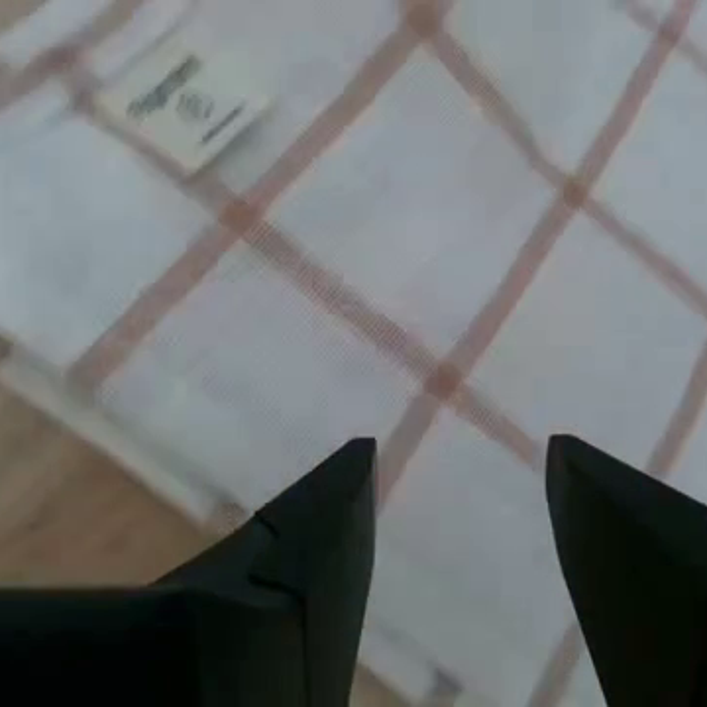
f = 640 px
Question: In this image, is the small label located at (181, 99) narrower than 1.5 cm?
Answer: no

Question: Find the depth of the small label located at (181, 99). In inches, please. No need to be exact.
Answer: 6 in

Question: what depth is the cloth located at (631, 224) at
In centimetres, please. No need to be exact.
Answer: 18 cm

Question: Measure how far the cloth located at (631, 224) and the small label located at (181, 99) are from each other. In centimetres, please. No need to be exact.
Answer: 13 cm

